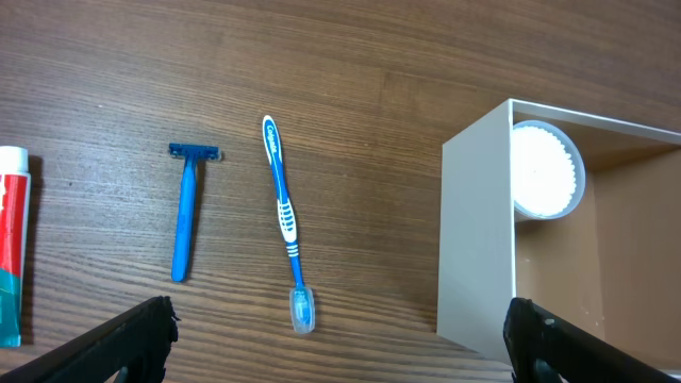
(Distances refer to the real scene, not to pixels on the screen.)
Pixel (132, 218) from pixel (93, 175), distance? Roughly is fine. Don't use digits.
five centimetres

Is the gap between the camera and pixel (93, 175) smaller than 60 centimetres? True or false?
true

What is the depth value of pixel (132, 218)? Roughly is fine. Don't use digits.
twenty-eight centimetres

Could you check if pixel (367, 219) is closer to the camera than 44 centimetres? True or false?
true

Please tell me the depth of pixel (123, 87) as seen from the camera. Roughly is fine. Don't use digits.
thirty centimetres

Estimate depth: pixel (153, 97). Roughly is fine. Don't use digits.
thirty centimetres

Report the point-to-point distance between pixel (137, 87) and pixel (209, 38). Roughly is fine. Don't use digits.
eight centimetres

